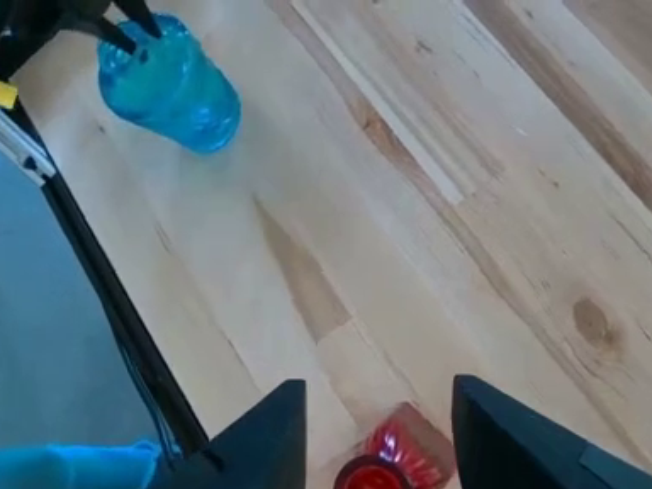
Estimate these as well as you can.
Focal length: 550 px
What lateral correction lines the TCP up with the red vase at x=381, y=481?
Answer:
Right 1.3 centimeters.
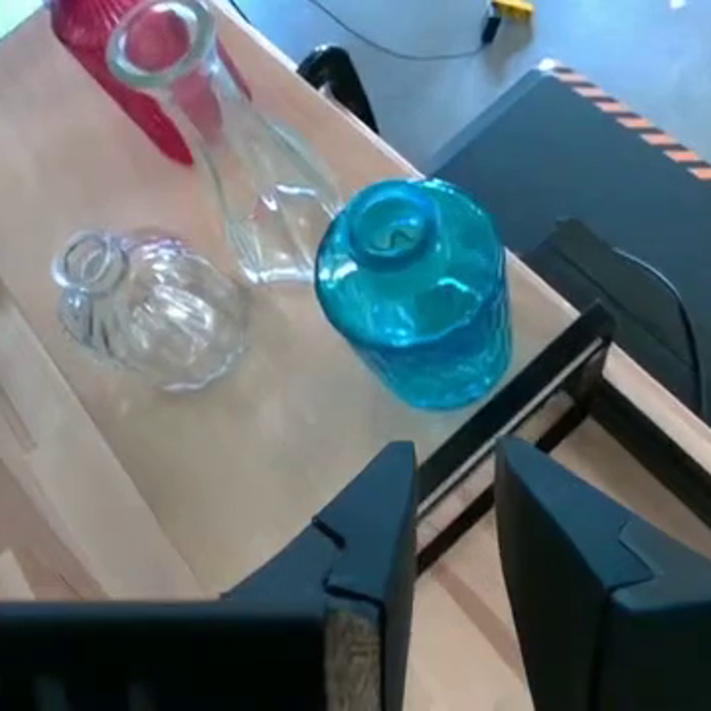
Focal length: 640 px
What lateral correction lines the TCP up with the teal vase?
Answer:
Left 0.5 centimeters.
